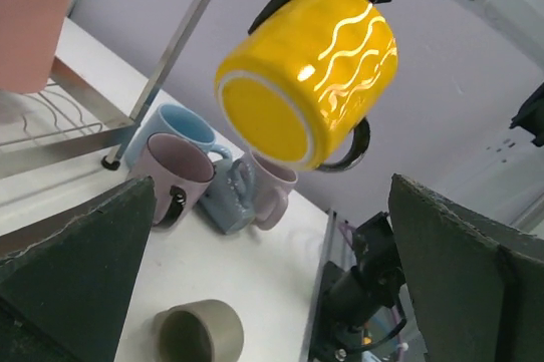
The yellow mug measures 4 in across.
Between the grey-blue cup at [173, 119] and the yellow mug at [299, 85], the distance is 15 in.
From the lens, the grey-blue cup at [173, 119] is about 22 in away.
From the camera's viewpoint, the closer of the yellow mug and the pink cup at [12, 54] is the yellow mug.
